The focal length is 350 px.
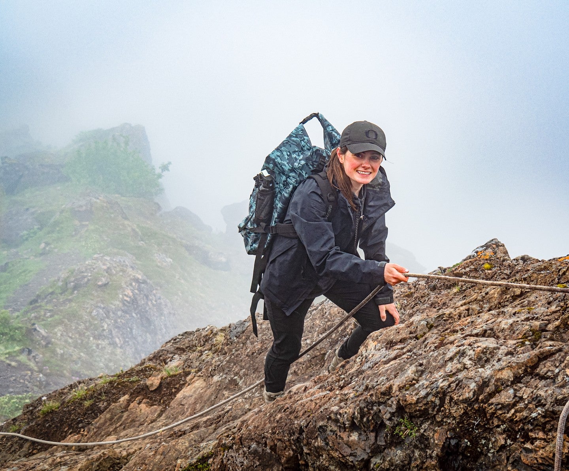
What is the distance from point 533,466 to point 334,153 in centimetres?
309

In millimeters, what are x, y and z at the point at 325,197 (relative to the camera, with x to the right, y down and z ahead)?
(445, -408, 3754)

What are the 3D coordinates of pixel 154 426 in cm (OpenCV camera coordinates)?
(-216, 318, 580)

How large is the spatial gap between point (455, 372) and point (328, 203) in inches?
78.5

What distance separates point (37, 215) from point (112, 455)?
78.1m

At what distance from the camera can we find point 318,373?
18.7ft

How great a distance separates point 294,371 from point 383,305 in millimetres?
2630

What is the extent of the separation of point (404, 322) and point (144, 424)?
16.1 feet

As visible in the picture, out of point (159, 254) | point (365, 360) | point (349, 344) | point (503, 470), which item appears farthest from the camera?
point (159, 254)

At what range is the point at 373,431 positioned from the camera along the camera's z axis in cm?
265

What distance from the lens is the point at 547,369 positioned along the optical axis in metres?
2.25

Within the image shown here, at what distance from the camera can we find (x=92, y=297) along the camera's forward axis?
43.4m

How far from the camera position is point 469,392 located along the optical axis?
7.70 feet

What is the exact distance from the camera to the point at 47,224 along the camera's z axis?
6562 cm

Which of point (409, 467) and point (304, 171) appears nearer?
point (409, 467)

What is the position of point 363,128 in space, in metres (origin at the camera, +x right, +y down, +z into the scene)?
(0.83, -1.12, 3.66)

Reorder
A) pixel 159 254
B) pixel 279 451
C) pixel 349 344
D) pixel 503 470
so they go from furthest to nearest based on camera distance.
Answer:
1. pixel 159 254
2. pixel 349 344
3. pixel 279 451
4. pixel 503 470

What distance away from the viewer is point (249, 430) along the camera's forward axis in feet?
11.2

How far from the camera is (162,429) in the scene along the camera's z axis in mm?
4988

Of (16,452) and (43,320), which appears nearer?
(16,452)

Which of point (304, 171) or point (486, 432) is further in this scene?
point (304, 171)

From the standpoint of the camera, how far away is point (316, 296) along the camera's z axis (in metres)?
4.41

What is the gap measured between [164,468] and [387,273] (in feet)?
10.9
